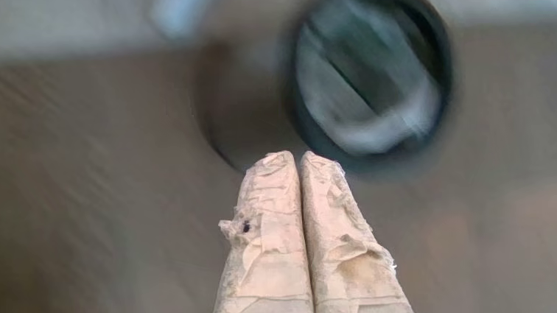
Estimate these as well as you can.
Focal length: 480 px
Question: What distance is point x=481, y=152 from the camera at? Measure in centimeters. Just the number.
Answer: 103.0

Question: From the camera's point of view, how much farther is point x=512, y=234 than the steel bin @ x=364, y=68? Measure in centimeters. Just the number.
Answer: 41.2

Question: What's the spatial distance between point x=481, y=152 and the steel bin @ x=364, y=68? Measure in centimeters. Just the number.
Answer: 50.8

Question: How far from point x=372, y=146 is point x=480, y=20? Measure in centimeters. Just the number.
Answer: 66.2

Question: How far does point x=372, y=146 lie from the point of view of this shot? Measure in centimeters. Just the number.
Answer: 49.9

